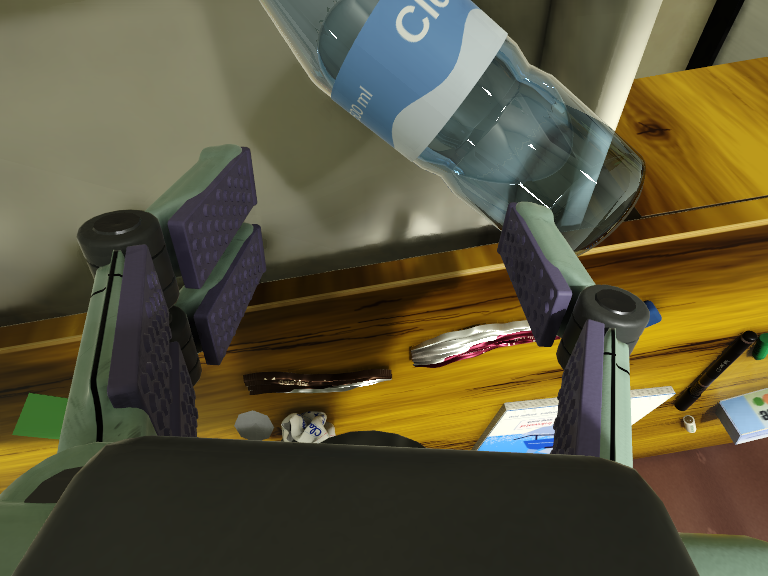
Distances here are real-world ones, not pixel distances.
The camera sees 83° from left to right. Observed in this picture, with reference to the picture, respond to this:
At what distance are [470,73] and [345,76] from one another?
0.158 ft

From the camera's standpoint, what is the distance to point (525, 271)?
0.392 feet

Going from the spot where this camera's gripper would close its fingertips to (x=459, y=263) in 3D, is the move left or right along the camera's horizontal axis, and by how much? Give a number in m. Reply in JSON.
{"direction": "right", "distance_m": 0.041}

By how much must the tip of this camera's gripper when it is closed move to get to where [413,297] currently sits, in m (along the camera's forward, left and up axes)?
(0.104, -0.017, -0.020)

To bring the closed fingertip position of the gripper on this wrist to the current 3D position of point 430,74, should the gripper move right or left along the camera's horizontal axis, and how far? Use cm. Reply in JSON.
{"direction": "right", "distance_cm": 1.8}

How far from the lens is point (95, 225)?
8.5cm

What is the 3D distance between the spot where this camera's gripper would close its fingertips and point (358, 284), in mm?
97

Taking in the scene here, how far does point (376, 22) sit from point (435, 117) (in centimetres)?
3.9

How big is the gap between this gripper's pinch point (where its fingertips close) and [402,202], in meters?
0.202

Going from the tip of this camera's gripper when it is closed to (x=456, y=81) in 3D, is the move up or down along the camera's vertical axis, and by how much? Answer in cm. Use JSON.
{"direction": "up", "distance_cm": 6.3}

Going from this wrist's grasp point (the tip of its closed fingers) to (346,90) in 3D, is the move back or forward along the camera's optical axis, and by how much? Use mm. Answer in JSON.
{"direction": "forward", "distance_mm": 43}

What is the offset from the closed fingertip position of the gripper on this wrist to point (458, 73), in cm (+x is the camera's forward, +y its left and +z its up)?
(2.9, -2.9, 6.5)

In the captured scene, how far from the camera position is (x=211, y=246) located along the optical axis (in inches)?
4.17

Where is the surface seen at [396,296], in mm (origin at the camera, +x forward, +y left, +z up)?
(233, -7, -5)

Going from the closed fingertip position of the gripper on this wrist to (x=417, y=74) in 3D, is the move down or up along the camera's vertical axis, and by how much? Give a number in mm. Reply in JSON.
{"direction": "up", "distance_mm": 65}

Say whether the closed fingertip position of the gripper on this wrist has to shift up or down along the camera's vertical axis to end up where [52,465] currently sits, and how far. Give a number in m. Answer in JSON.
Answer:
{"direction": "down", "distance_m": 0.033}

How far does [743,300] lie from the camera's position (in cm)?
28.8

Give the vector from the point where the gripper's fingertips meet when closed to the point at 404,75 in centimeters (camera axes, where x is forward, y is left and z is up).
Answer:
(3.0, -0.9, 6.5)

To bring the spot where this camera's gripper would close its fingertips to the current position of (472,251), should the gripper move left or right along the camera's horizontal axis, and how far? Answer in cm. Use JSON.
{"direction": "right", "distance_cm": 4.9}

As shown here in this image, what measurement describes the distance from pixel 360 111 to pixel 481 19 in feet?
0.189
